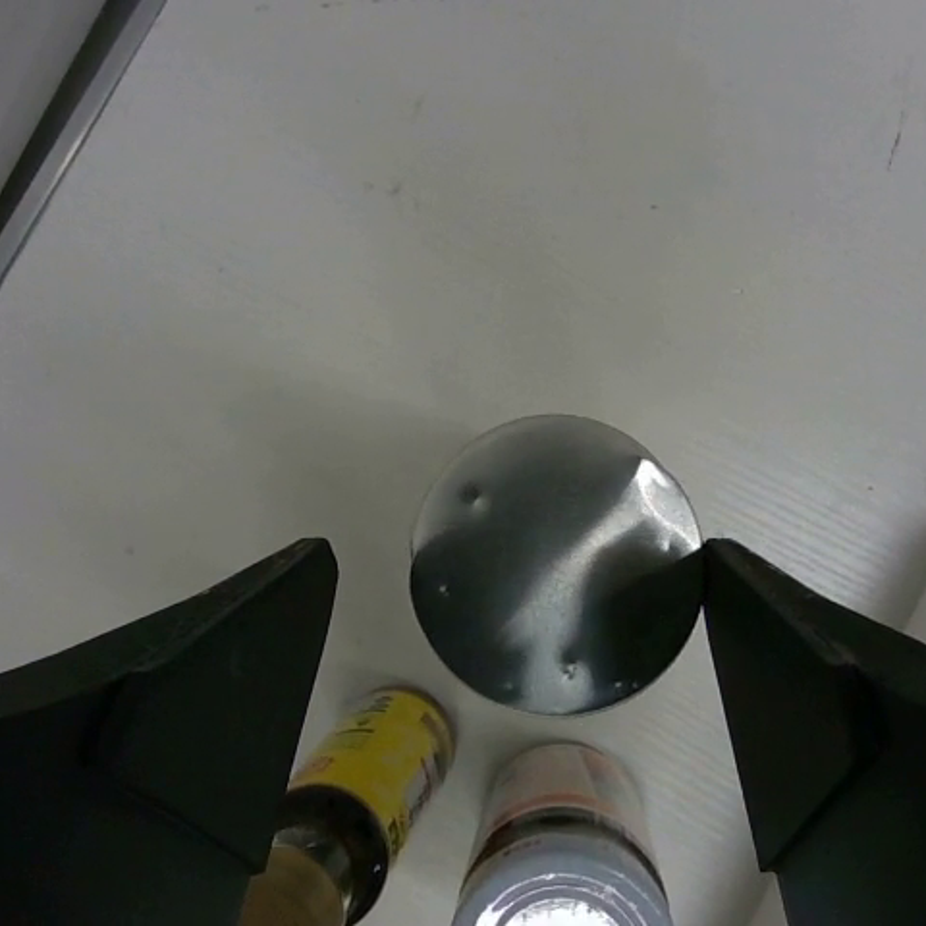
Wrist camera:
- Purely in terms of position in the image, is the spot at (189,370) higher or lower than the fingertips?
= higher
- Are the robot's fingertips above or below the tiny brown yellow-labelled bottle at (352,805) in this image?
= above
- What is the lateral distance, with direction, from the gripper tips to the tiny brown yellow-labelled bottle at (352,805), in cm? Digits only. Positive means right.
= -4.2
